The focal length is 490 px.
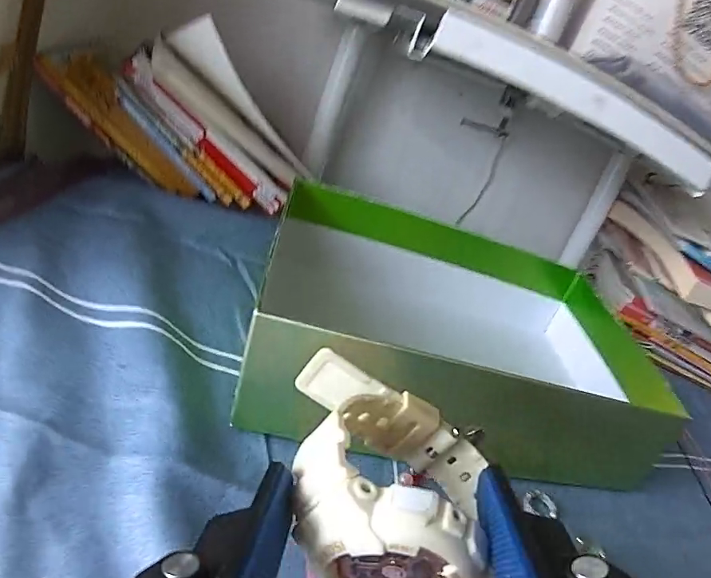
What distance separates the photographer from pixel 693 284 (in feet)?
1.282

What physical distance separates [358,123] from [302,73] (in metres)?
0.093

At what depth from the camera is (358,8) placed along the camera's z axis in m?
0.298

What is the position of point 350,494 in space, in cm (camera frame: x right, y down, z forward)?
(-0.1, 4.4, 9.9)

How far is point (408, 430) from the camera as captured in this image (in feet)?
0.394

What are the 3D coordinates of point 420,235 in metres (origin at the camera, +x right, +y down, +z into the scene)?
(0.054, -0.045, 0.405)

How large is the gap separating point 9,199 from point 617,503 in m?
0.545

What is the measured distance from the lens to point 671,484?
0.307 m

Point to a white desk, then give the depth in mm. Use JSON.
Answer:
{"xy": [511, 59], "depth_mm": 283}

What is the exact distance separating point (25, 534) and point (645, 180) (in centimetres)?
67.4

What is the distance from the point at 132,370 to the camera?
0.803 ft

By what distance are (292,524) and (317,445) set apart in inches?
0.80

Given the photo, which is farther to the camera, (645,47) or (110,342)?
(645,47)

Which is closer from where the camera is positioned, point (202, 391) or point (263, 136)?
point (202, 391)

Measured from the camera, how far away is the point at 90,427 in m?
0.208

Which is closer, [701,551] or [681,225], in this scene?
[701,551]

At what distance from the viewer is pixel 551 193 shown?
0.614 metres

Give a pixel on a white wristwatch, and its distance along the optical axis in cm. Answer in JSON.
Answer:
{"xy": [392, 522], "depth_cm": 9.3}

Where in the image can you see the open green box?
(448, 402)

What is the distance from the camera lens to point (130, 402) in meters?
0.227
